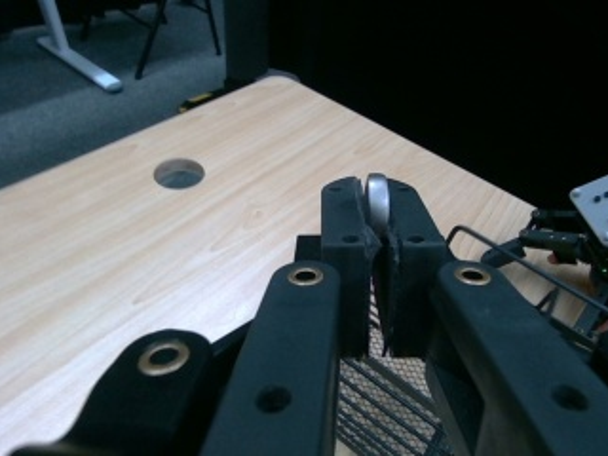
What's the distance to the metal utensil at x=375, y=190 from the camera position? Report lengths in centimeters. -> about 9.9 cm
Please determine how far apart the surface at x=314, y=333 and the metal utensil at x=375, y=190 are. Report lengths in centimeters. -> about 4.7 cm
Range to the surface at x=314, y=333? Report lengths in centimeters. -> about 6.2 cm
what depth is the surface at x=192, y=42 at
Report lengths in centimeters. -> about 209.5 cm
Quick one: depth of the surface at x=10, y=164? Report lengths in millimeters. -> about 1372 mm
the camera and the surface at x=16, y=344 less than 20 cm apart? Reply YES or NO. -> NO
